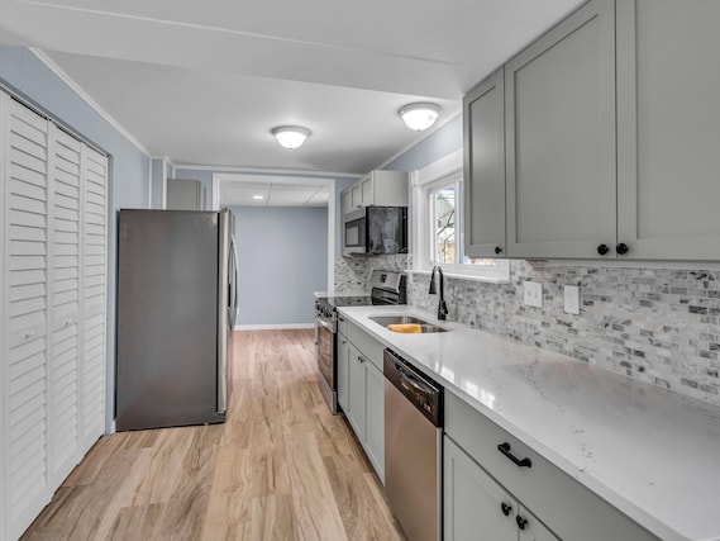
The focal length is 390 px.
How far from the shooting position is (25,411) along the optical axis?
176 cm

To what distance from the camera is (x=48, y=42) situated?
4.41ft

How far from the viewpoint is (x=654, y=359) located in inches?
51.8

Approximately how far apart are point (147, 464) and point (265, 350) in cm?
303

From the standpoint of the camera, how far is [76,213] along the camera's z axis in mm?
2236

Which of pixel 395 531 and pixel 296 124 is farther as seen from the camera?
pixel 296 124

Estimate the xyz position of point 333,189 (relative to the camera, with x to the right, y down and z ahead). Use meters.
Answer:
(-0.31, -0.94, 4.52)

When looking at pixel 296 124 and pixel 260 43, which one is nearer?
pixel 260 43

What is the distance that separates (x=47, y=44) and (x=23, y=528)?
2080 millimetres

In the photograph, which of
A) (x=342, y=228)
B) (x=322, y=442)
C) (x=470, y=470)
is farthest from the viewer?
(x=342, y=228)

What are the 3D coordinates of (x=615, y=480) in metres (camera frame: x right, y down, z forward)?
(0.48, 0.40, 0.77)

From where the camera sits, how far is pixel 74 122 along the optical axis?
2126 millimetres

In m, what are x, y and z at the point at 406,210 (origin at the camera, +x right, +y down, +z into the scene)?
(0.40, -0.51, 3.38)

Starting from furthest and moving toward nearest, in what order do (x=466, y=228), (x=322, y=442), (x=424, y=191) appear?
(x=424, y=191)
(x=322, y=442)
(x=466, y=228)

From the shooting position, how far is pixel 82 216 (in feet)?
7.55

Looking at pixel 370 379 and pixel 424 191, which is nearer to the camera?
pixel 370 379

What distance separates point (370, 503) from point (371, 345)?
0.82 metres

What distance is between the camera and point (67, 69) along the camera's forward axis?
1956 mm

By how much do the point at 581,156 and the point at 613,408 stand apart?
0.73m

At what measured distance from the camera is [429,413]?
1.48 meters

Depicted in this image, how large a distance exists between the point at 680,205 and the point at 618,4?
22.8 inches

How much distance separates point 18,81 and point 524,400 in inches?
91.6

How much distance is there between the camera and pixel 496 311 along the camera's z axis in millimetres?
2172
